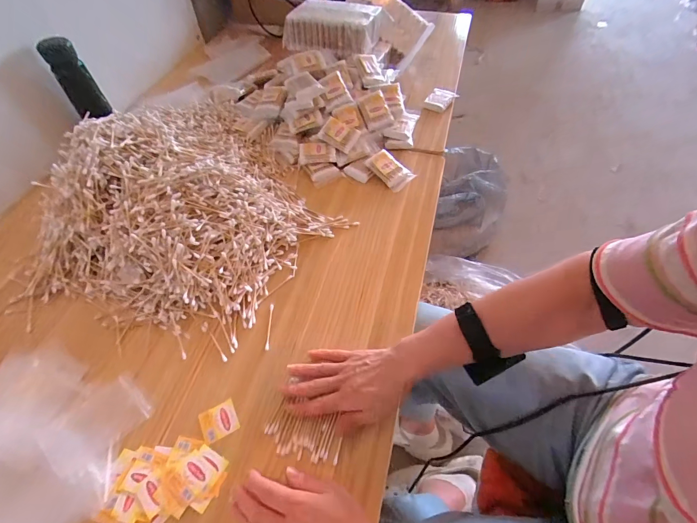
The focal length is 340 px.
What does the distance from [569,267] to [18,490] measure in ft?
2.201

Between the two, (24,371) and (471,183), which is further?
(471,183)

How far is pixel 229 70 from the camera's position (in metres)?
1.108

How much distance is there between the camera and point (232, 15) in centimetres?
116.6

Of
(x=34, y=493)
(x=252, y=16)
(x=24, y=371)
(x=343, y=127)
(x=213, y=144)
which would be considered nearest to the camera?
(x=34, y=493)

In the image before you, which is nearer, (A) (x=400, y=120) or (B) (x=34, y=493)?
(B) (x=34, y=493)

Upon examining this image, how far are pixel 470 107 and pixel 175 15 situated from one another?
136.8 centimetres

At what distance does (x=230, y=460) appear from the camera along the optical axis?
16.73 inches

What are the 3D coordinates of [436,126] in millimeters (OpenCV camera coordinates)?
(234, -358, 903)

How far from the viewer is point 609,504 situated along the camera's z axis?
0.999 feet

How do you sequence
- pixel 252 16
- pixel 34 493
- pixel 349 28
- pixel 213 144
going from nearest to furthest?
pixel 34 493
pixel 213 144
pixel 349 28
pixel 252 16

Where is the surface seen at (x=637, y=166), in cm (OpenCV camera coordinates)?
(141.0, -46.4, 166.4)

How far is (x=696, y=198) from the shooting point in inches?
68.60

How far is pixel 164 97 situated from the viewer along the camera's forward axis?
811 millimetres

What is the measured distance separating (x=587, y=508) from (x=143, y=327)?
602 mm

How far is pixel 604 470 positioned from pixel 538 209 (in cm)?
164.0

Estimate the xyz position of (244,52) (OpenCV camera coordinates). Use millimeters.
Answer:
(-332, -664, 1082)

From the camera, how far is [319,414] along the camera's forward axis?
17.11 inches

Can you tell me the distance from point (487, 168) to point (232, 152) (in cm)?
104.7

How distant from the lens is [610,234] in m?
1.819

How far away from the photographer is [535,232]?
5.880 ft

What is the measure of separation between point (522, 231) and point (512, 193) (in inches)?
9.55

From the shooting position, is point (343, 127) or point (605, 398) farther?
point (343, 127)
